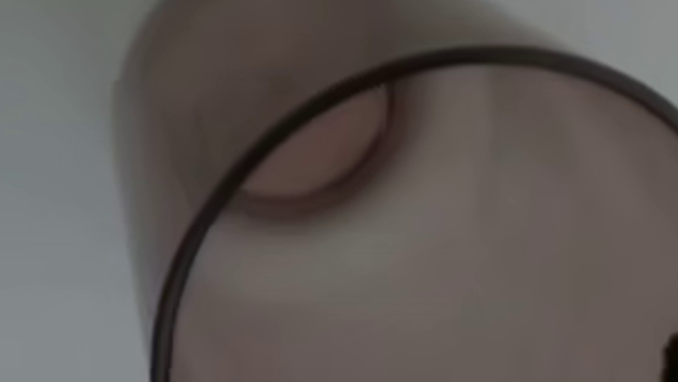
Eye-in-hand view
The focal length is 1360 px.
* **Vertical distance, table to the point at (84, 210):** 0.0 centimeters.
